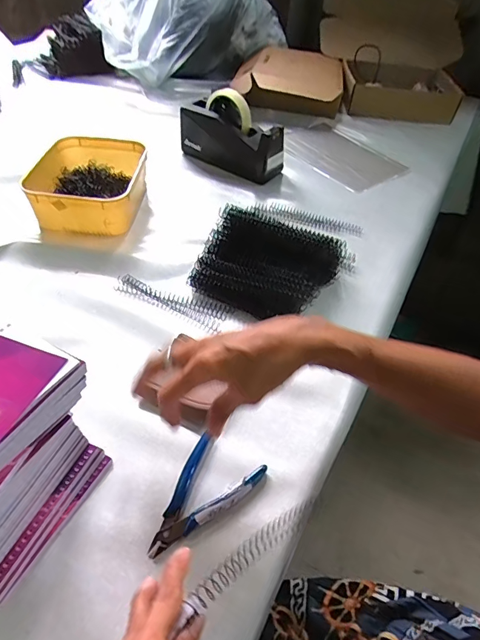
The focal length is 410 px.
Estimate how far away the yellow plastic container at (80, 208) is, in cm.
67.9
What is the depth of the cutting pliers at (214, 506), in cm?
36.5
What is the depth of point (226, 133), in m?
0.76
